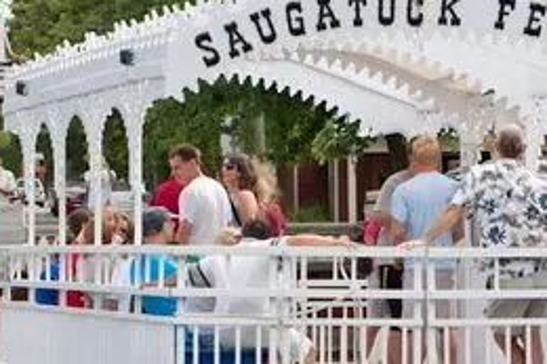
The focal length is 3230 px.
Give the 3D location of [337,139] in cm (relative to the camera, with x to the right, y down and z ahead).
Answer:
(96, -63, 4823)

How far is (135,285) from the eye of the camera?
2156cm

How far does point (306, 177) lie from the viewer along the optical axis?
7873 cm

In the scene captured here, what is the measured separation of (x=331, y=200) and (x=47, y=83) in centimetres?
4545

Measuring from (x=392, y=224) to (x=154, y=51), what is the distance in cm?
211

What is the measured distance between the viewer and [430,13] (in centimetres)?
2112

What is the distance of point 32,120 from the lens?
26095mm

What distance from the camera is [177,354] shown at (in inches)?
805

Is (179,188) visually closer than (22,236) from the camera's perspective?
Yes

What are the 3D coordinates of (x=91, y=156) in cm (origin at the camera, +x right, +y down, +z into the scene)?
(-133, -18, 2359)

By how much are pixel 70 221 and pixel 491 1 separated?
8234 mm

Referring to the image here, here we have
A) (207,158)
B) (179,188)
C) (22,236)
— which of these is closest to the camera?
(179,188)

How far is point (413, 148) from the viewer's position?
72.2 feet

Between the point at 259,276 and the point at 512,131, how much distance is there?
2.07 metres

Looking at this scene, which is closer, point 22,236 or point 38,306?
point 38,306

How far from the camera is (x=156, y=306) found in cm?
2123

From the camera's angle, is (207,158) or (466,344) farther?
(207,158)

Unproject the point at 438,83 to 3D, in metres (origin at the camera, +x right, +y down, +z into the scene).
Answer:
(1.29, -0.77, 25.29)

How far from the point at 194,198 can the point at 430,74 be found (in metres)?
3.48

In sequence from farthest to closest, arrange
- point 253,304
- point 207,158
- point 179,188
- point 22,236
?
point 207,158 > point 22,236 > point 179,188 > point 253,304

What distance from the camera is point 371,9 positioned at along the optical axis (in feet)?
69.1

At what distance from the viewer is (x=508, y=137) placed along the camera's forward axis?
2134 centimetres

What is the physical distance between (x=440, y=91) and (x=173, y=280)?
15.7 ft
